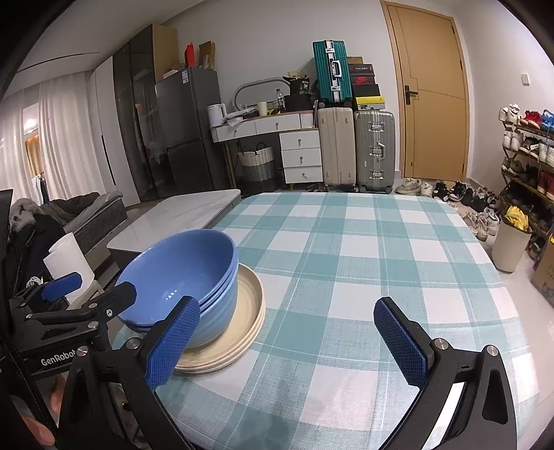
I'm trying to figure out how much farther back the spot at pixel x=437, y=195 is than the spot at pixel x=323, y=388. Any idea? approximately 128.0 centimeters
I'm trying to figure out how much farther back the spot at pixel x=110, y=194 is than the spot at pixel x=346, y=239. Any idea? approximately 82.6 centimeters
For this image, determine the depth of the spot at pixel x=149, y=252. approximately 26.3 centimeters
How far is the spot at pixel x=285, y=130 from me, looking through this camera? approximately 164.5 centimeters
